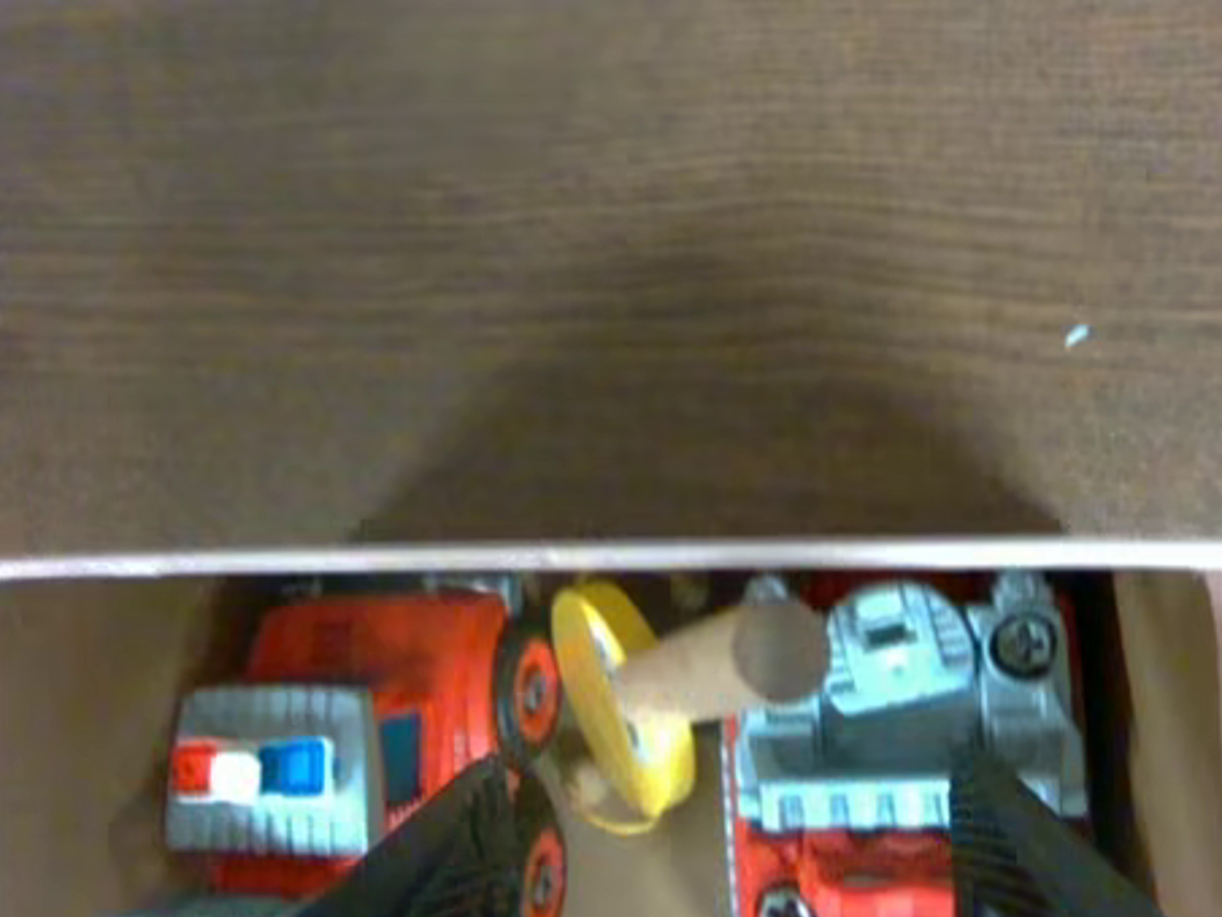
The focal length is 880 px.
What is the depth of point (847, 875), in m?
0.135
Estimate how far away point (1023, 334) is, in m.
0.200
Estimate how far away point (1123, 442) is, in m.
0.194
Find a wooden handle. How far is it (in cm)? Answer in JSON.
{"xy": [742, 661], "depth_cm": 12.0}
